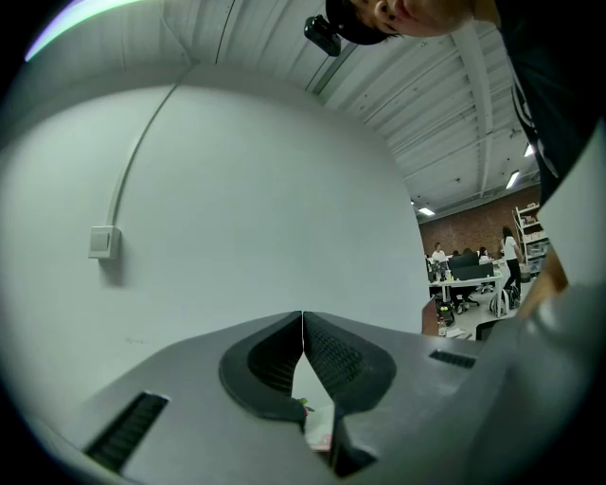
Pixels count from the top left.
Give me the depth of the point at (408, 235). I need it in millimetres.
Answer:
Approx. 1084 millimetres
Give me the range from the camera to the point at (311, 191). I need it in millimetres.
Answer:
Approx. 612 millimetres
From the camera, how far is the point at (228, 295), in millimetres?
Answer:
Approx. 373 millimetres
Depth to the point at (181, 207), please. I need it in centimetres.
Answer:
Approx. 35.0 centimetres
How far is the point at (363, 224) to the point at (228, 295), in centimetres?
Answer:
Approx. 70.9 centimetres
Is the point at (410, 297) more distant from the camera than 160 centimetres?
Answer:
No
